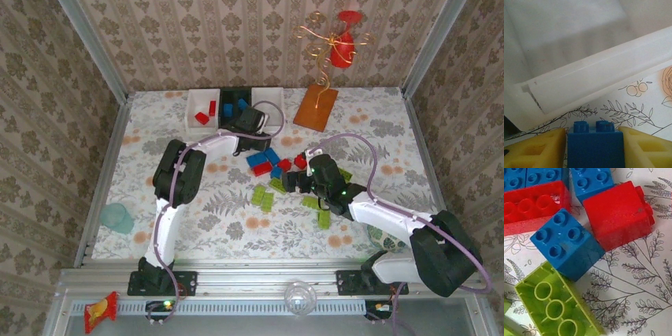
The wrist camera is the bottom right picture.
the small blue lego at x=566, y=244 physical width (centimeters):
3.1
the small blue lego at x=566, y=244 overall length (centimeters):
4.8
the small blue lego at x=566, y=244 z-depth (centimeters):
17.5
